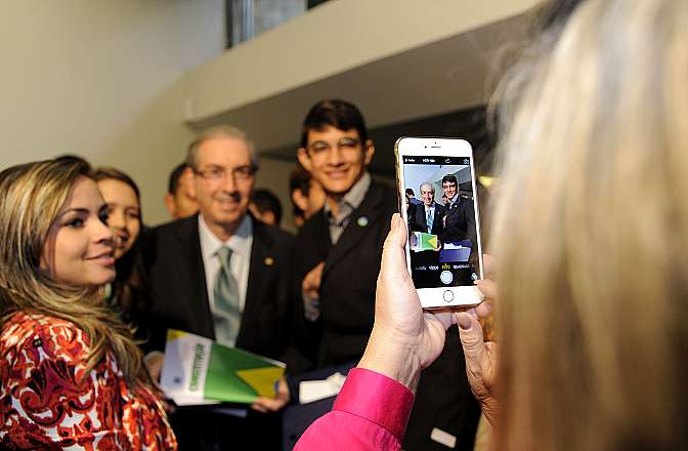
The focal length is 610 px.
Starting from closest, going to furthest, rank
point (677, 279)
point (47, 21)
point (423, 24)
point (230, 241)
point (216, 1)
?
point (677, 279) < point (230, 241) < point (423, 24) < point (47, 21) < point (216, 1)

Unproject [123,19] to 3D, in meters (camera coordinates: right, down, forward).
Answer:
(-1.63, -1.51, 4.48)

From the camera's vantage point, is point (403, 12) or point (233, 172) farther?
point (403, 12)

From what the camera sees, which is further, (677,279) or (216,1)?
(216,1)

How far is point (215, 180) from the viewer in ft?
7.80

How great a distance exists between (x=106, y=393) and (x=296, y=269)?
106cm

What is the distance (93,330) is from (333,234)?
1.01 m

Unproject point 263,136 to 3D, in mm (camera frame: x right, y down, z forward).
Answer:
(-679, -748, 5125)

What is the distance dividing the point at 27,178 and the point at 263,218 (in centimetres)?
269

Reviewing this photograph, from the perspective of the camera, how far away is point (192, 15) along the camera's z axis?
193 inches

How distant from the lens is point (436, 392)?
153cm

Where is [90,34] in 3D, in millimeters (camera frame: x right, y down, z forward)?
(-1793, -1351, 4293)

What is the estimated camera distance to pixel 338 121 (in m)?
2.10

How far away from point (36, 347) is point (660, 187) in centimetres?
121

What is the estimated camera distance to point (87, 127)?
4316 millimetres

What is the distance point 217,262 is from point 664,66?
2078 millimetres

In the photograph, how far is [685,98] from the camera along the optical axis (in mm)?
356

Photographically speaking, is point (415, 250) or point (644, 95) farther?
point (415, 250)

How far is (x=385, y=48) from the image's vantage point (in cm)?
325

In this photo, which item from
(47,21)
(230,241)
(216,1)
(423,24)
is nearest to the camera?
(230,241)

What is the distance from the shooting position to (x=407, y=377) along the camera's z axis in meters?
0.75

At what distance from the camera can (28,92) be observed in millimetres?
3895

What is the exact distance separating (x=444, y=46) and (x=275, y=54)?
1.52 meters
